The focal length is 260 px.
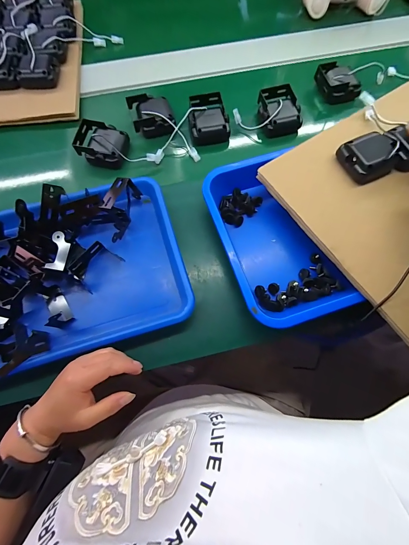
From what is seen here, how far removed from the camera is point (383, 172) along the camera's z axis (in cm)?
39.1

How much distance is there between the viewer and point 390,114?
41.6 cm

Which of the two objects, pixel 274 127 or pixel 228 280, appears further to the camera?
pixel 274 127

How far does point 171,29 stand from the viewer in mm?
718

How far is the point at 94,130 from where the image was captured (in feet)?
1.568

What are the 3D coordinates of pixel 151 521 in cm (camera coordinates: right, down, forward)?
(-4.3, 20.3, 21.3)

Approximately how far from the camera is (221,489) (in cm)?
20.4

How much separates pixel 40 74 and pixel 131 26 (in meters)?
0.359

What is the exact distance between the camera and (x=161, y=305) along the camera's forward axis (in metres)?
0.389

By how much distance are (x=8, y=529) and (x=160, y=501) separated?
0.682ft

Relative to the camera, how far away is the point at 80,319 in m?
0.388

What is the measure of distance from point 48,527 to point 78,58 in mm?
761

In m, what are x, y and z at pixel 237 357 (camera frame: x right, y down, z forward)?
(0.070, 0.179, 0.548)

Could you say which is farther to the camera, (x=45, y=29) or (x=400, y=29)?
(x=400, y=29)

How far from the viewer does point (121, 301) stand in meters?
0.399

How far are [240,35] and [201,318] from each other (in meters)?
0.907

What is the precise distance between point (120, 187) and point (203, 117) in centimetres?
21.8

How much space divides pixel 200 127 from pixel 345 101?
0.991ft

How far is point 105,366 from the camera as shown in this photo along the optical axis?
30.9cm

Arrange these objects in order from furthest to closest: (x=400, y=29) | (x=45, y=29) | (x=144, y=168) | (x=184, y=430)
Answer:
(x=400, y=29)
(x=45, y=29)
(x=144, y=168)
(x=184, y=430)

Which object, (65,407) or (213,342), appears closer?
(65,407)

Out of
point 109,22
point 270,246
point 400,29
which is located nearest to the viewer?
point 270,246

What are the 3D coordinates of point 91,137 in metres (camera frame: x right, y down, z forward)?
(-0.201, -0.239, 0.463)
